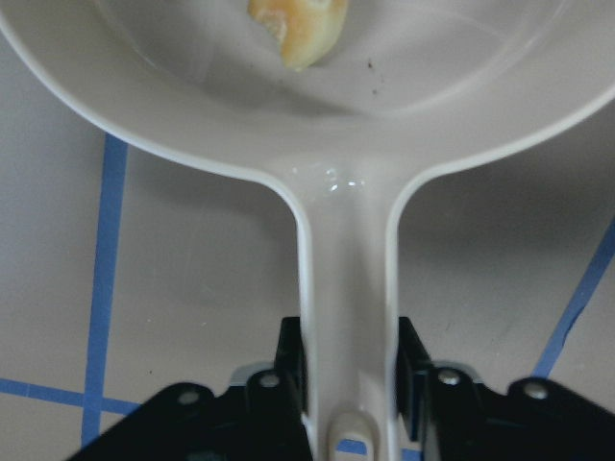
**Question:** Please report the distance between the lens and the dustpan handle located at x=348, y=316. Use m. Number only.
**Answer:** 0.150

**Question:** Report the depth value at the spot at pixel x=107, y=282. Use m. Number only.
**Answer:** 0.221

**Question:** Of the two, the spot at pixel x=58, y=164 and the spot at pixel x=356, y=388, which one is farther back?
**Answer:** spot at pixel x=58, y=164

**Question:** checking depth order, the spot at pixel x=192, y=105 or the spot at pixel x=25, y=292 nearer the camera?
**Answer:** spot at pixel x=192, y=105

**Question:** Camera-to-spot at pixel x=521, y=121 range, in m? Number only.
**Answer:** 0.151

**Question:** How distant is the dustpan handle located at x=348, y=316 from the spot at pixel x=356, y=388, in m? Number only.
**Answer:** 0.024

